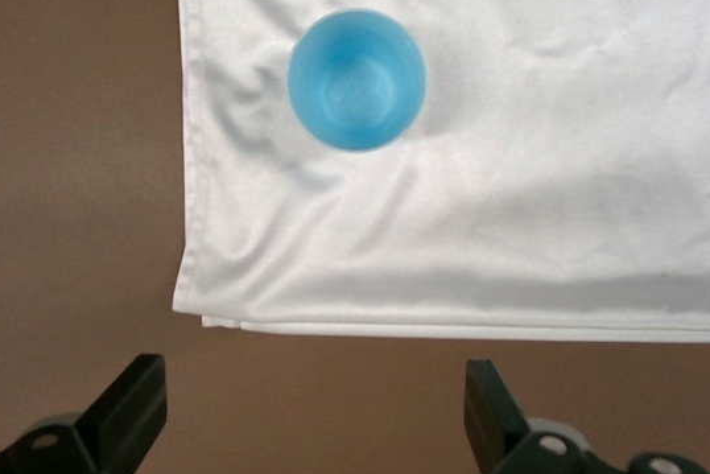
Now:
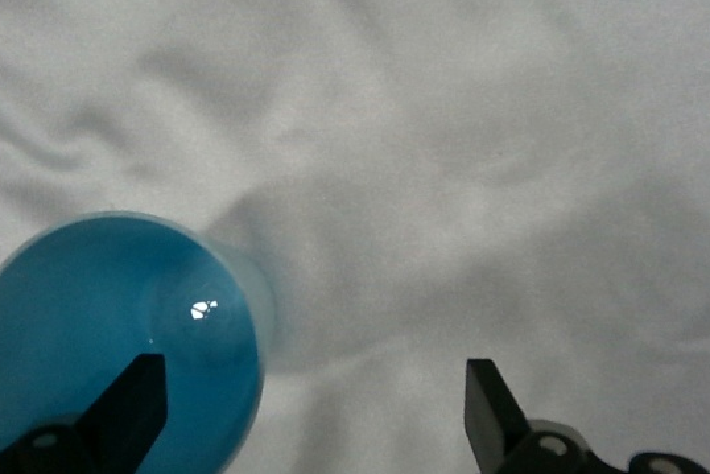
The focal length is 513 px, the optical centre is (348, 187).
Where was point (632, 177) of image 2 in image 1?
[621, 69]
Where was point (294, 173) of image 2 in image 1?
[424, 23]
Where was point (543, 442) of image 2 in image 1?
on the gripper
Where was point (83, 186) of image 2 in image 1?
[298, 3]
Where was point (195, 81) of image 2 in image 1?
out of view
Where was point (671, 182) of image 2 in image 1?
[643, 77]
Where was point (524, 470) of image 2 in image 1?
on the gripper
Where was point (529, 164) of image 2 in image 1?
[563, 47]
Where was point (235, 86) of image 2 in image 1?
out of view
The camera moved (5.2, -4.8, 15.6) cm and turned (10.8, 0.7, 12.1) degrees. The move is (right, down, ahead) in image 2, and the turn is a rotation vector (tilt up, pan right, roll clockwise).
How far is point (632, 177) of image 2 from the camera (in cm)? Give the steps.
Same point in image 1: (621, 69)
Lens distortion: small
With the camera's turn undone = (621, 69) rotated by (-10.8, -0.7, -12.1) degrees = (584, 116)
Shift in y = 116 - 177 = -61 px
Pixels from centre = 116 - 187 = -71 px
Depth = (focal length * move down - pixels from centre * move ahead) / shift = (513 * (-4.8) - (-71) * 15.6) / (-61) = (-2462.4 - (-1107.6)) / (-61) = -1354.8 / (-61) = 22.2 cm
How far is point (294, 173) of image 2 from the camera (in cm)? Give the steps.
Same point in image 1: (424, 23)
Lens distortion: small
With the camera's turn undone = (424, 23) rotated by (-10.8, -0.7, -12.1) degrees = (390, 113)
Shift in x = 390 - 294 = 96 px
Pixels from centre = 390 - 348 = 42 px
Depth = (focal length * move right - pixels from centre * move ahead) / shift = (513 * 5.2 - 42 * 15.6) / 96 = (2667.6 - 655.2) / 96 = 2012.4 / 96 = 21.0 cm
